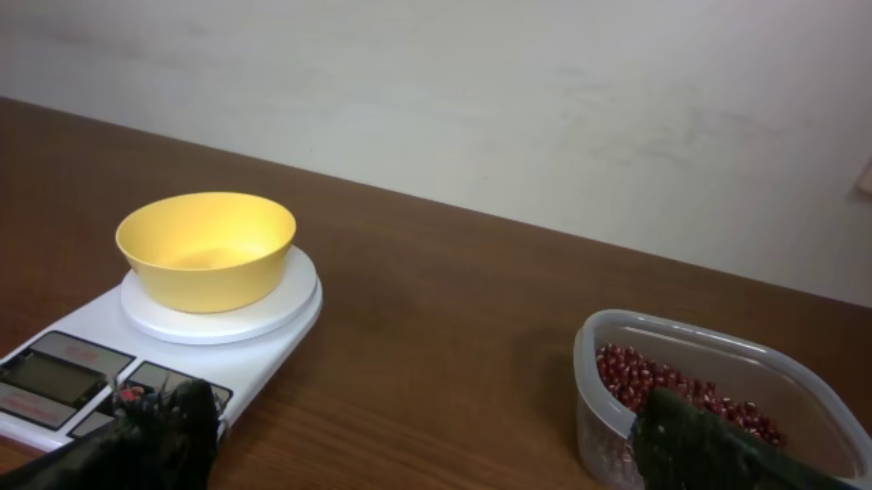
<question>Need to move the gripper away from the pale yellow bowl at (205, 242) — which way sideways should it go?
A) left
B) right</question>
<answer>B)</answer>
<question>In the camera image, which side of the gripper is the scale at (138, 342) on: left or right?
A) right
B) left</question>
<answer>B)</answer>
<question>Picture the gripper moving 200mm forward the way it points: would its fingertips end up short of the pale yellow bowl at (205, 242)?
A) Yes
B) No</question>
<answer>A)</answer>
